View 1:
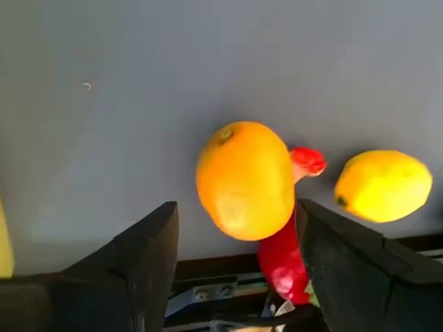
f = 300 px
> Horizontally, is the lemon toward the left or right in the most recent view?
right
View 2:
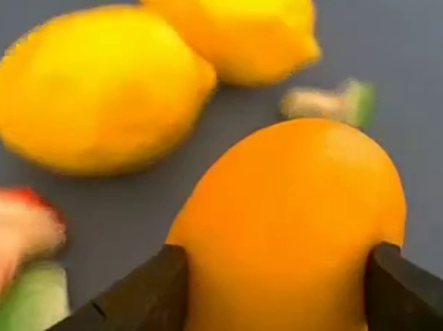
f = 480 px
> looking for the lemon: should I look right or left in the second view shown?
left
